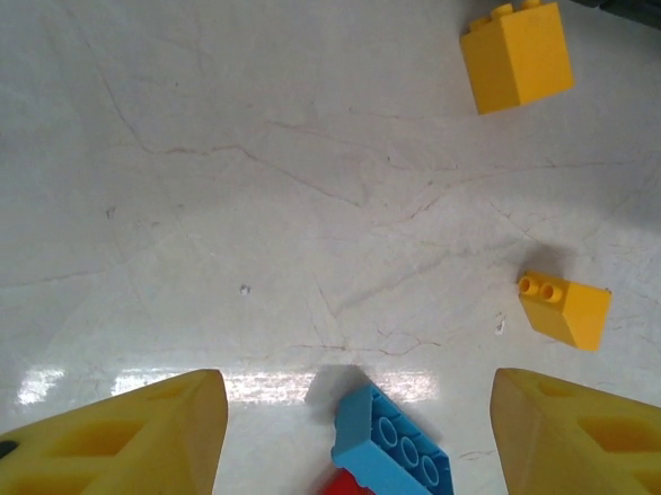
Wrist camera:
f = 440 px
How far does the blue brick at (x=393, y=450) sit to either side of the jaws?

0.7 inches right

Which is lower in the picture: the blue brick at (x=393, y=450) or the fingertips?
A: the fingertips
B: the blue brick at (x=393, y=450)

B

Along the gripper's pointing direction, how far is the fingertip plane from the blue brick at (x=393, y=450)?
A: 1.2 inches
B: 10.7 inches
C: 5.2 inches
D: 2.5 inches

D

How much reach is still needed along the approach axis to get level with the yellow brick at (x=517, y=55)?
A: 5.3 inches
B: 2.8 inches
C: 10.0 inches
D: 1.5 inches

A

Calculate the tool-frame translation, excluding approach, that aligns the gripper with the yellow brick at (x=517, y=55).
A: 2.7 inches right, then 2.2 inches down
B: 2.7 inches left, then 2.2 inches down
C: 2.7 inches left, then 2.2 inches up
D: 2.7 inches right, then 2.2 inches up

D

